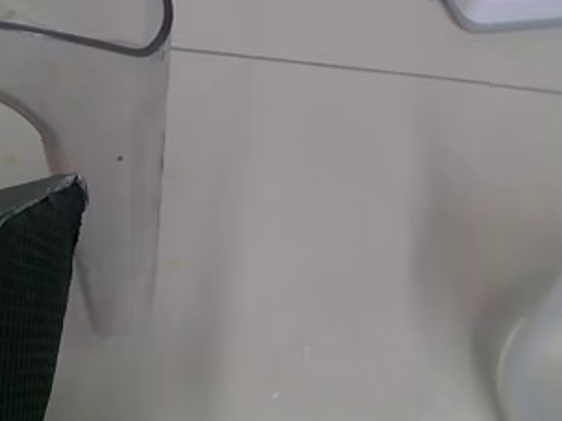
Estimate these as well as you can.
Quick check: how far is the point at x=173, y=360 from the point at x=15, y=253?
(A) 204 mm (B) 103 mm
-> A
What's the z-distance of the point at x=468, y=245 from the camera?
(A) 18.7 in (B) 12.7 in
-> B
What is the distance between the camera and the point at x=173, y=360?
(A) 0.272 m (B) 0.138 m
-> A
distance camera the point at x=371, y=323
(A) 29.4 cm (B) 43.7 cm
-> A
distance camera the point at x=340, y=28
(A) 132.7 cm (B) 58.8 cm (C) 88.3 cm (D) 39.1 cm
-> D
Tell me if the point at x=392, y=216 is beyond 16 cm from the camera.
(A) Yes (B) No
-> A
